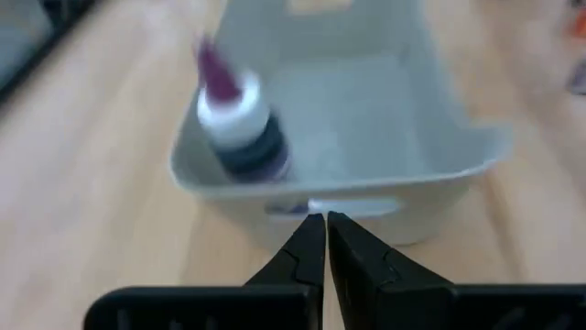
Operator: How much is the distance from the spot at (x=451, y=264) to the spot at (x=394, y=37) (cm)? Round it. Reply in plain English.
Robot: It comes to 20 cm.
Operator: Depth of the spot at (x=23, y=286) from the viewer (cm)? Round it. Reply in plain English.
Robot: I'd say 21 cm.
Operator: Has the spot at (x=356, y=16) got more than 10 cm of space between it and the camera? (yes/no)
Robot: Yes
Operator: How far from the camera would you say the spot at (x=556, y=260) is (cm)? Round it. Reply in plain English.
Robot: Its depth is about 16 cm.
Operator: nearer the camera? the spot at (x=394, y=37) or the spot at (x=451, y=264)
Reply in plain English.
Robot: Closer: the spot at (x=451, y=264)
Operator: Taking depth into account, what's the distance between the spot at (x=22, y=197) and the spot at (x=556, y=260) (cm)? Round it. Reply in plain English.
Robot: About 41 cm, straight-line.
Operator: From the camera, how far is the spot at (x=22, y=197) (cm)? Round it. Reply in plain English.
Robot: 27 cm, roughly.
